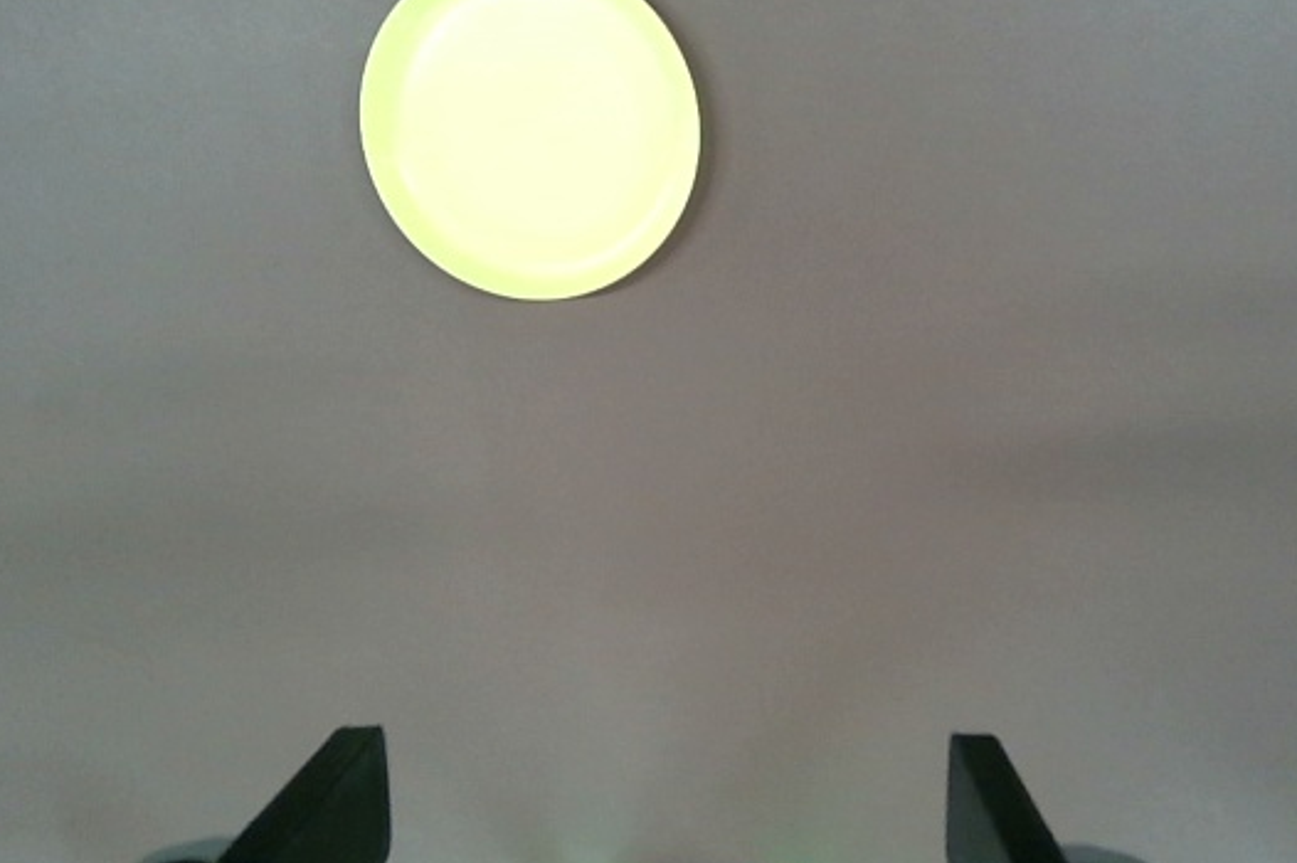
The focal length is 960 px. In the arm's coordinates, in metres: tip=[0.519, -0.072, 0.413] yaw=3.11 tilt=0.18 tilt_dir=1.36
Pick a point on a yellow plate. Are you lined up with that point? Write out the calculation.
Yellow plate: pixel (531, 124)
Spot straight below the gripper: (737, 308)
Offset right in the image ≈ -0.113 m
Offset up in the image ≈ 0.106 m
Image right, in the arm's axes = (cos(yaw), sin(yaw)) = (cos(3.11), sin(3.11)) = (-1.000, 0.032)
Image up, in the arm's axes = (-sin(yaw), cos(yaw)) = (-0.032, -1.000)
Move = offset right × image right + offset up × image up = -0.113 × (-1.000, 0.032) + 0.106 × (-0.032, -1.000) = (0.110, -0.110) m
Goal = tip + move = (0.519, -0.072) + (0.110, -0.110) = (0.629, -0.182) m
Length of the move = √(0.110² + (-0.110)²) = 0.156 m
Lined up (within 0.02 m)? 0.156 ≥ 0.02, so no
